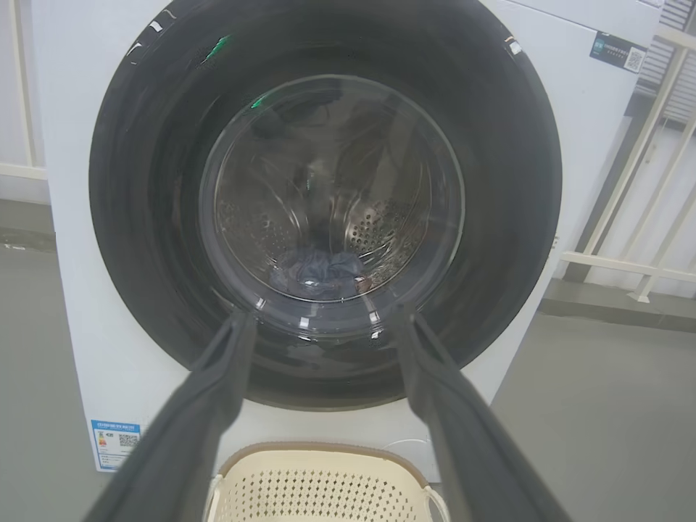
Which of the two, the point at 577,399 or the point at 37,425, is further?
the point at 577,399

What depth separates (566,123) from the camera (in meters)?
0.385

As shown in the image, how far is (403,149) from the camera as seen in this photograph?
383 millimetres

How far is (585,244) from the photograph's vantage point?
1599 millimetres

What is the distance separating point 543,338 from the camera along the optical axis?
1238 millimetres

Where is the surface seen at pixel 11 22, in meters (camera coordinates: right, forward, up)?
(-0.913, 0.897, 0.652)

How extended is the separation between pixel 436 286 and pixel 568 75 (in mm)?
258

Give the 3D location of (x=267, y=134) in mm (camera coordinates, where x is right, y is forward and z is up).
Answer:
(-81, 362, 128)

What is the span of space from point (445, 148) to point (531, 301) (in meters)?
0.239

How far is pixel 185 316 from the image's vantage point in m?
0.380

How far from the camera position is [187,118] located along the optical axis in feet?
1.040

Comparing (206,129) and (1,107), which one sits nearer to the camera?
(206,129)

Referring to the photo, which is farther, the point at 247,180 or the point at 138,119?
the point at 247,180

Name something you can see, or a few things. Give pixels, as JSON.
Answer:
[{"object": "clothes", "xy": [317, 271]}]

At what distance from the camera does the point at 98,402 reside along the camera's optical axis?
445mm

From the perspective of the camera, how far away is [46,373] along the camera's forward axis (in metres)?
0.661

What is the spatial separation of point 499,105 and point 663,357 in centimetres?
147.3

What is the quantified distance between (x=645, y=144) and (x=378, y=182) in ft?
5.132
